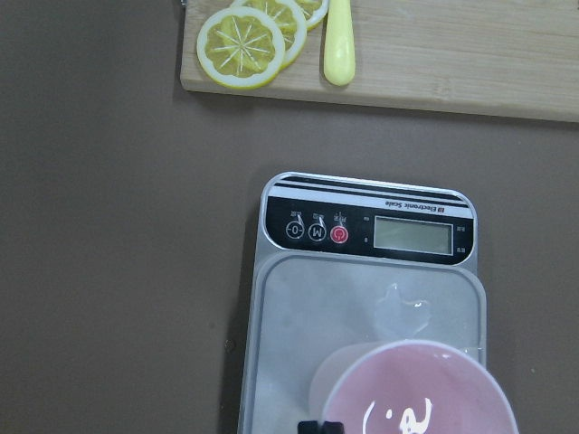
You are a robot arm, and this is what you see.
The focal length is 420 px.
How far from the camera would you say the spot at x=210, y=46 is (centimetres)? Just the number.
28
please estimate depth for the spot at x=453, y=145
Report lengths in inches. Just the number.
12
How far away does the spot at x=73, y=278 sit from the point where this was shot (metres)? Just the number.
0.27
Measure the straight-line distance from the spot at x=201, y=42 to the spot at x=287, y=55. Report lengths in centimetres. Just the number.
6
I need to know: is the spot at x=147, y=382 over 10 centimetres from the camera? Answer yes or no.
Yes
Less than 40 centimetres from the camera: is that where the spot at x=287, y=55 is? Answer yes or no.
Yes
